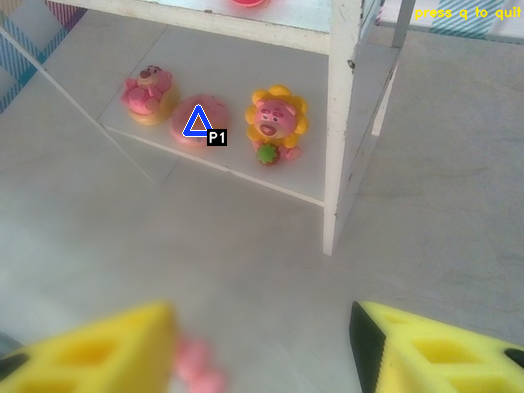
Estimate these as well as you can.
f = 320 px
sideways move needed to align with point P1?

Left: 6.4 centimetres

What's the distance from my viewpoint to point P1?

33.2 centimetres

